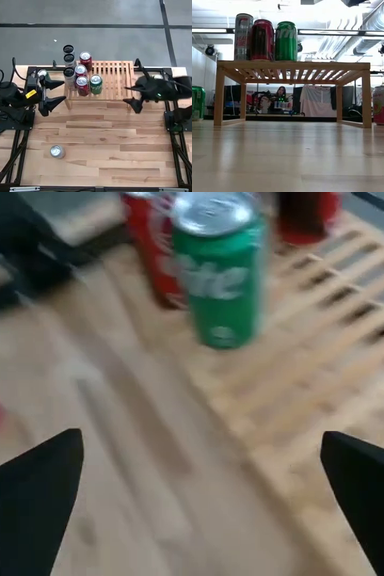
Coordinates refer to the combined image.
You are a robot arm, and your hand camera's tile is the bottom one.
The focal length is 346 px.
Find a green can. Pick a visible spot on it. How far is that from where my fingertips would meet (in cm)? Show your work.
Where the fingertips would meet: at (212, 442), depth ≈ 10.9 cm
Green can: at (220, 271), depth ≈ 22.8 cm
Ahead = object depth - fingertip depth = 22.8 - 10.9 = 11.9 cm
Right of the fingertips ≈ 1.7 cm
Down from the fingertips ≈ -9.3 cm
Straight-line distance = √(ahead² + right² + down²) = √(11.9² + 1.7² + (-9.3)²) = 15.2 cm
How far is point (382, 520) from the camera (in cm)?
8.0
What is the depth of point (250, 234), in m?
0.222
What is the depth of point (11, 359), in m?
0.584
